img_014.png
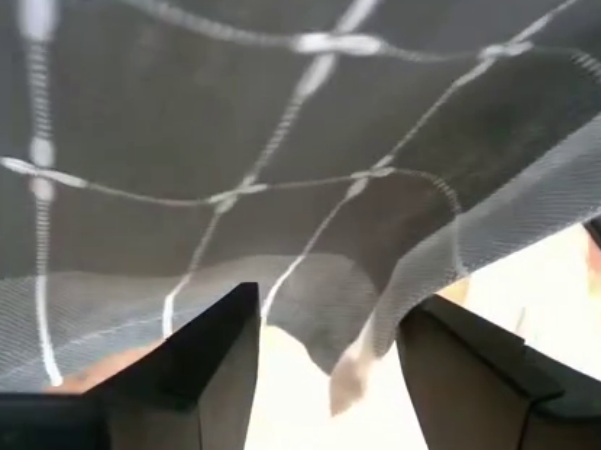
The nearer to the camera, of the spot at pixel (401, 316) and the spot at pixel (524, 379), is the spot at pixel (524, 379).
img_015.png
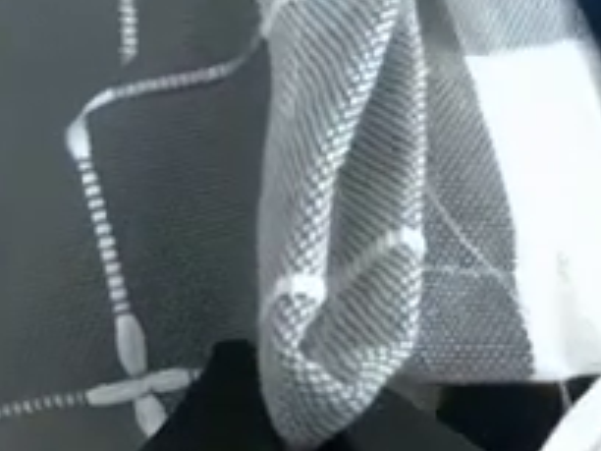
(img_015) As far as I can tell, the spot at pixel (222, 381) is 9 centimeters from the camera.
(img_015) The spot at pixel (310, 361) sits 9 centimeters from the camera.
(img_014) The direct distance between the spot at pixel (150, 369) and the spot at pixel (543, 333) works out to 37 centimeters.
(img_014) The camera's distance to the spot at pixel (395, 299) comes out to 10 centimeters.
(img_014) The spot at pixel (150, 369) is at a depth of 6 centimeters.
